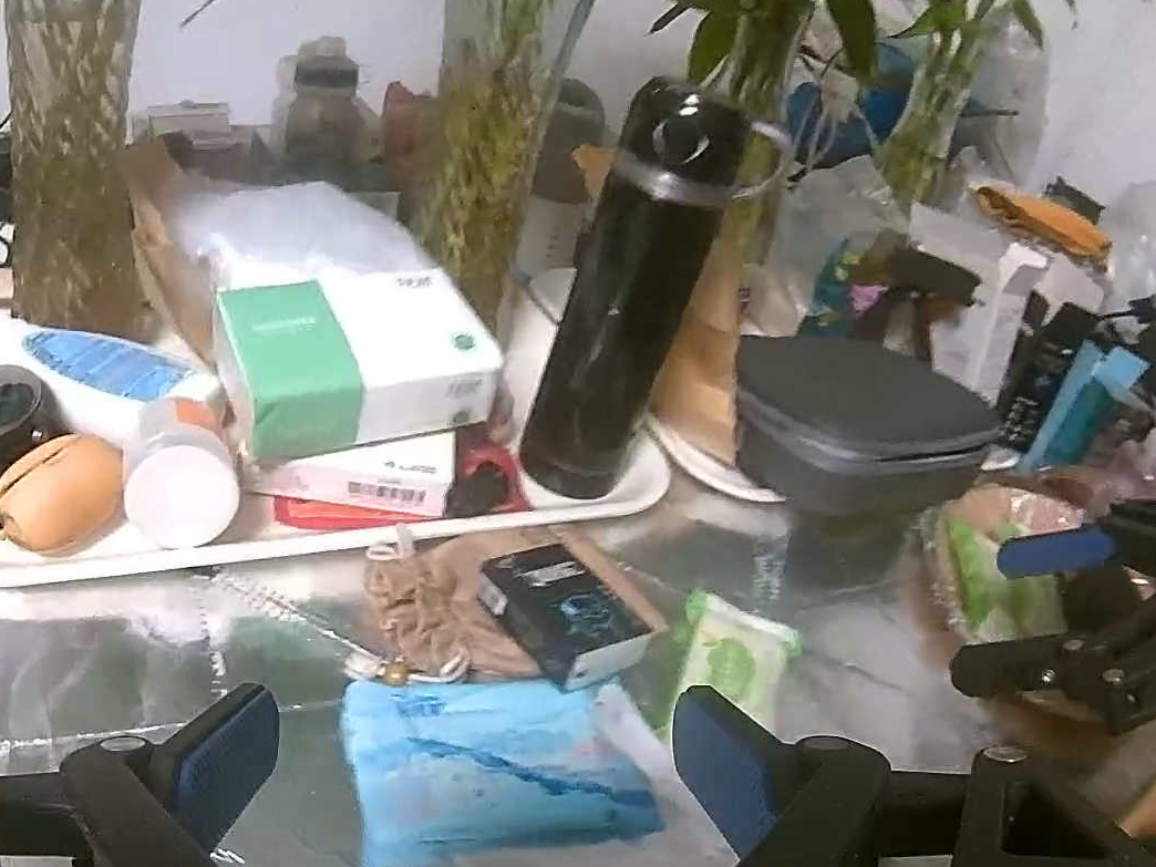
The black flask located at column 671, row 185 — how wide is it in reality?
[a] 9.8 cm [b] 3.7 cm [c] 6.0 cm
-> c
